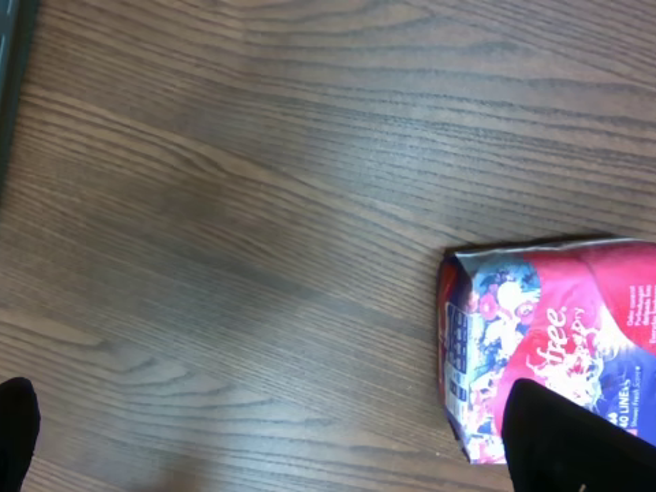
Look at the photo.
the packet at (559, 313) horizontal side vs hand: Right
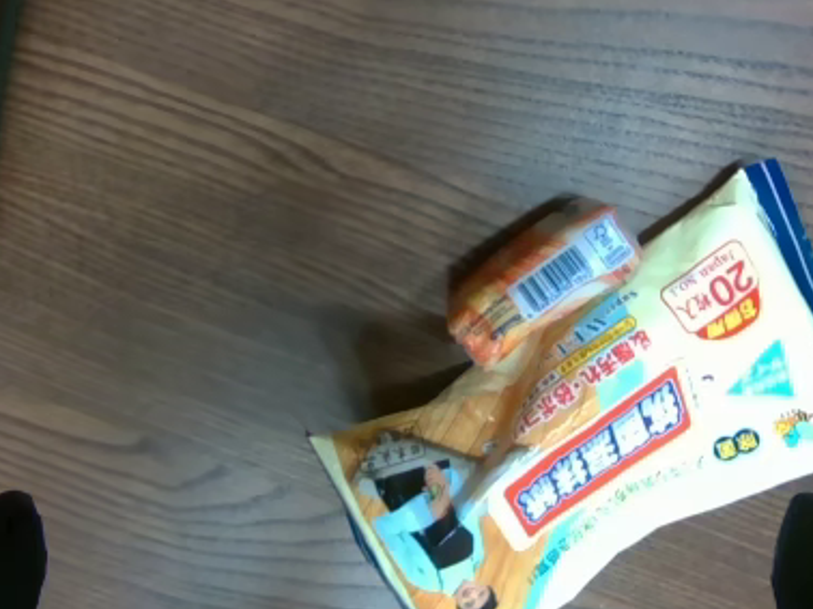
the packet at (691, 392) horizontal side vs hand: Right
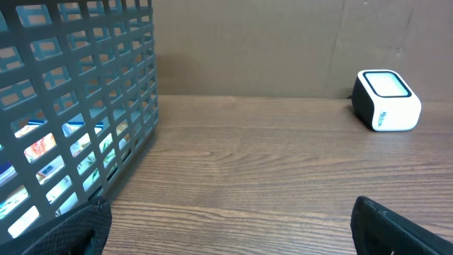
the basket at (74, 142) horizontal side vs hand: Left
